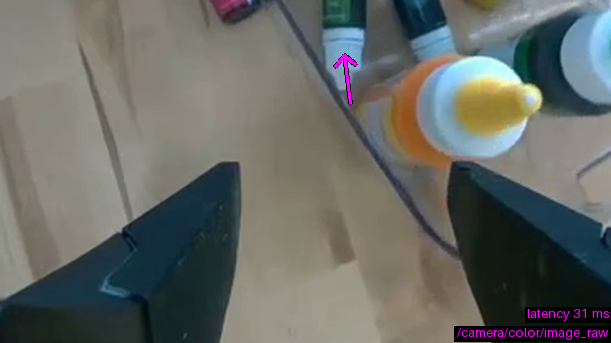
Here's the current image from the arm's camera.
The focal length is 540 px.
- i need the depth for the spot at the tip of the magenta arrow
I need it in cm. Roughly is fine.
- 23 cm
